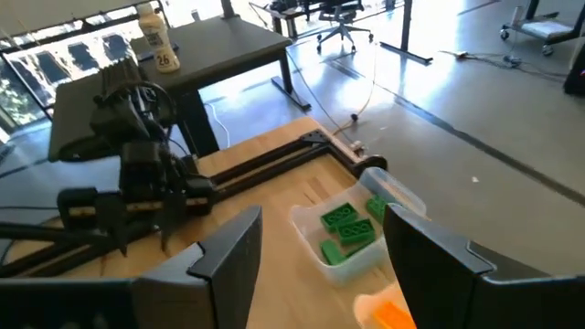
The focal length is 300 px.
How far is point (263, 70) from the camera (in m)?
3.39
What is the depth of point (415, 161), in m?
1.89
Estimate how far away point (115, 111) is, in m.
0.41
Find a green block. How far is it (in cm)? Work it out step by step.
Pixel: (342, 215)
Edge pixels: (323, 226), (355, 209)
Size in pixels = √((355 - 323)² + (226 - 209)²) = 36 px
True size ≈ 6.9 cm
Distance from the camera = focal length · true size / size in pixels = 300 · 6.9 / 36 = 57.5 cm
